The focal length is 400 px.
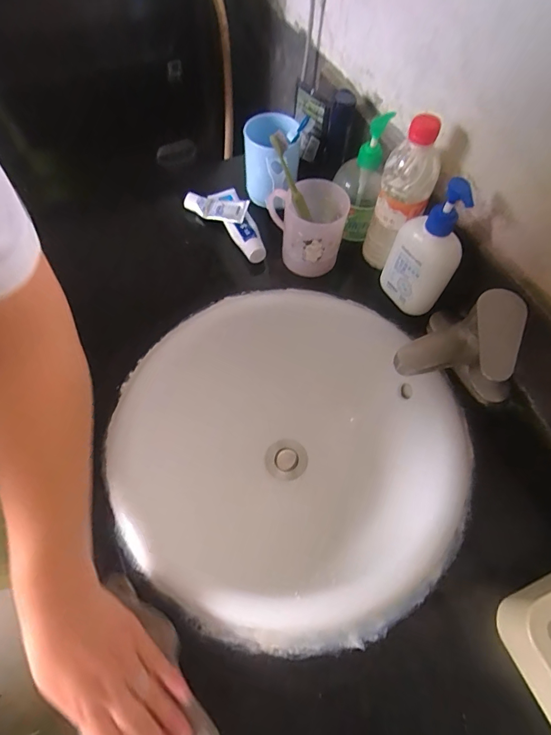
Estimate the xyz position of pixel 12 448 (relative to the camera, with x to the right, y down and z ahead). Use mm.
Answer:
(-203, 62, 313)

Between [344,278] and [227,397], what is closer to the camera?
[227,397]

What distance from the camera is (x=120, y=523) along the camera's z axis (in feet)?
1.391

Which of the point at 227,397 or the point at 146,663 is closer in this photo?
the point at 146,663

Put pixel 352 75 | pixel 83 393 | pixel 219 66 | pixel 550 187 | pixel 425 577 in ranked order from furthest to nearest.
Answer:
pixel 219 66, pixel 352 75, pixel 550 187, pixel 425 577, pixel 83 393

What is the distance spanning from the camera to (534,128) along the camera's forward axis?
48.9 cm

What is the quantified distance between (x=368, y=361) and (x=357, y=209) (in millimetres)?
216

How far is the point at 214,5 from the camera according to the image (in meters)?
0.787

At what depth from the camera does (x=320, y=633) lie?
15.04 inches

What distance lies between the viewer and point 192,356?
1.877 ft

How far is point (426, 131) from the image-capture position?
43.5cm

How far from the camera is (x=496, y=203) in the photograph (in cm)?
46.6

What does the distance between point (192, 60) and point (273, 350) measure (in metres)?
0.612

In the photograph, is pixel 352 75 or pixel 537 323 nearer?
pixel 537 323

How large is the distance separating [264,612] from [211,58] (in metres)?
0.959

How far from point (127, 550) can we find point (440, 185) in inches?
22.51

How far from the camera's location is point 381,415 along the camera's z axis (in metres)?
0.554

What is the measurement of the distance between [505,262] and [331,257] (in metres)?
0.216

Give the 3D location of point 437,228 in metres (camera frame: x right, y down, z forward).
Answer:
(0.181, -0.155, 0.451)

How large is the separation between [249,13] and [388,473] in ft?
3.026

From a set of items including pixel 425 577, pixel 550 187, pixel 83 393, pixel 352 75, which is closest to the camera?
pixel 83 393

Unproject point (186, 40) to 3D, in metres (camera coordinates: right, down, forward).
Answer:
(-0.168, -0.615, 0.761)

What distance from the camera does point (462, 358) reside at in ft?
1.498
